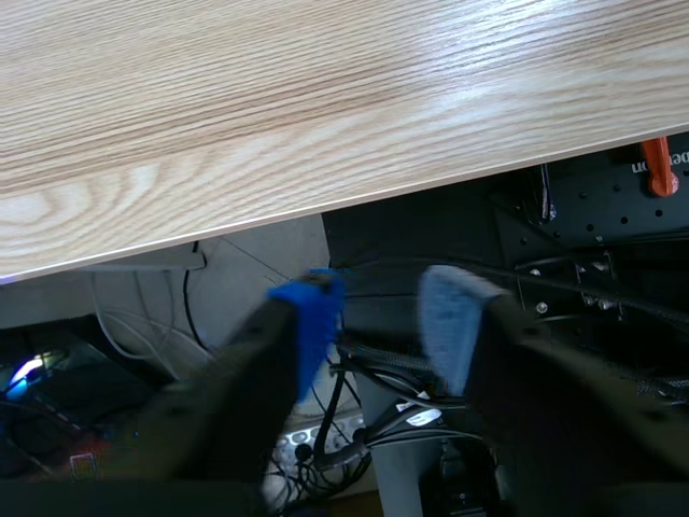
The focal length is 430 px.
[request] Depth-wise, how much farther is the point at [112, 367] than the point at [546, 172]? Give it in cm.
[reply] 46.1 cm
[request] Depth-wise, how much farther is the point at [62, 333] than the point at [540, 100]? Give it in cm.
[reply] 64.5 cm
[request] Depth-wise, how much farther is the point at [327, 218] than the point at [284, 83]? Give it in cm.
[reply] 21.8 cm
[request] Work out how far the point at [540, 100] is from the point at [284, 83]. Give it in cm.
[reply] 10.4 cm
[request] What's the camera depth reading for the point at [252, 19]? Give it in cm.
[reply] 17.6 cm
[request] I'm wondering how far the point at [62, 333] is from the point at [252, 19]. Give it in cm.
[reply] 84.8 cm
